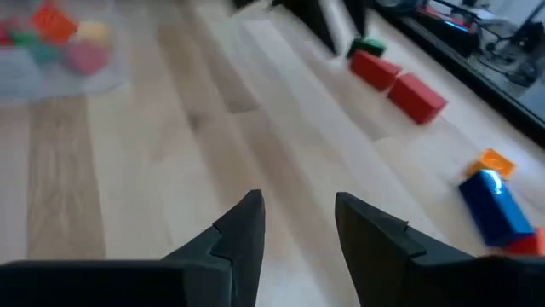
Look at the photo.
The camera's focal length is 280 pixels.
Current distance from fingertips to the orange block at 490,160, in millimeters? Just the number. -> 281
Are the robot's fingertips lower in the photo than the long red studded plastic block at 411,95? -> yes
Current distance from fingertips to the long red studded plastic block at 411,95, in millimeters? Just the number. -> 288
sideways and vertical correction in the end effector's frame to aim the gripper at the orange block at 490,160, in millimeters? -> right: 215 and down: 52
